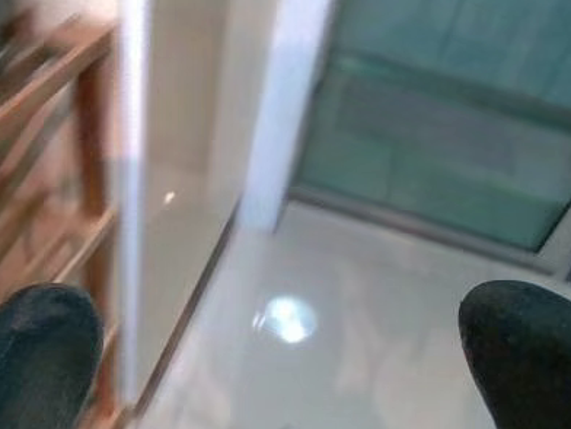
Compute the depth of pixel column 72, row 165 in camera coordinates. Roughly 50.9 cm
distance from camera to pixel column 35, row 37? Roughly 42.5 cm
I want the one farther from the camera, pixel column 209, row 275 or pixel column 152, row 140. Pixel column 209, row 275
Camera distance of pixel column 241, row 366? Roughly 96.7 cm
